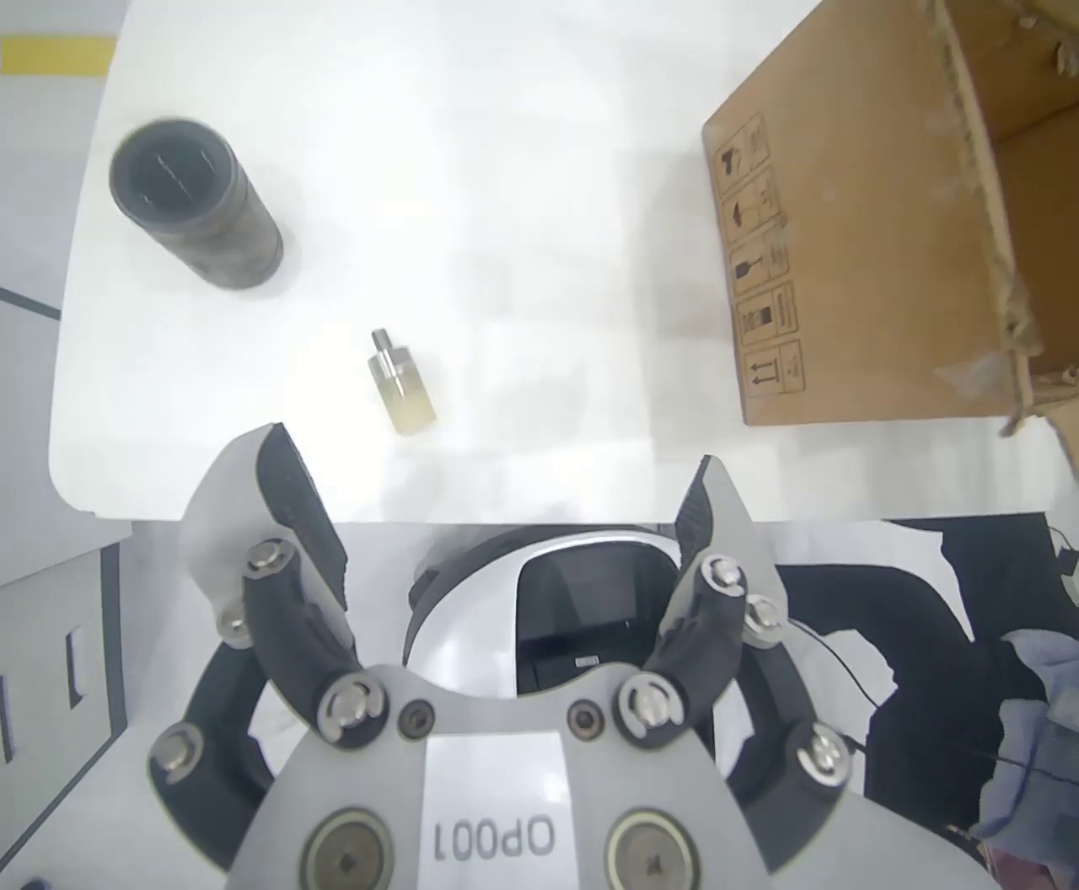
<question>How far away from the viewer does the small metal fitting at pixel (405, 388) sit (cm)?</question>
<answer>Depth: 22.9 centimetres.</answer>
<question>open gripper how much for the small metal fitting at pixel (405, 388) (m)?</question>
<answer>roughly 0.024 metres</answer>
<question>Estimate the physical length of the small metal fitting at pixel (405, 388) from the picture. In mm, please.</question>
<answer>It's about 62 millimetres long.</answer>
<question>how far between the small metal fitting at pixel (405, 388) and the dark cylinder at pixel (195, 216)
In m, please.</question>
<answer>The distance is about 0.117 metres.</answer>
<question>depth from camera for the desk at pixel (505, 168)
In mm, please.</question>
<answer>The desk at pixel (505, 168) sits about 262 millimetres away.</answer>
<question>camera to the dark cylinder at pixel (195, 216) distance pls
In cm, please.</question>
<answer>Somewhere near 15.6 centimetres.</answer>
